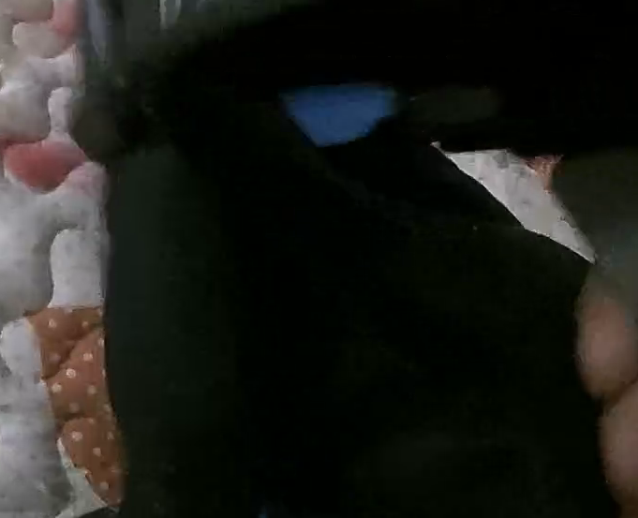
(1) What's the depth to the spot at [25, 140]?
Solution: Seen from the camera, the spot at [25, 140] lies at a depth of 12.6 centimetres.
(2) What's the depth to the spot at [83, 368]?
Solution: Seen from the camera, the spot at [83, 368] lies at a depth of 11.6 centimetres.
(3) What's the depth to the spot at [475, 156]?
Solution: Seen from the camera, the spot at [475, 156] lies at a depth of 32.0 centimetres.
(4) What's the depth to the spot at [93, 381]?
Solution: Seen from the camera, the spot at [93, 381] lies at a depth of 11.6 centimetres.
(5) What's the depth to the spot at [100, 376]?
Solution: Seen from the camera, the spot at [100, 376] lies at a depth of 11.8 centimetres.
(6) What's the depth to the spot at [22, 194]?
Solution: Seen from the camera, the spot at [22, 194] lies at a depth of 12.0 centimetres.
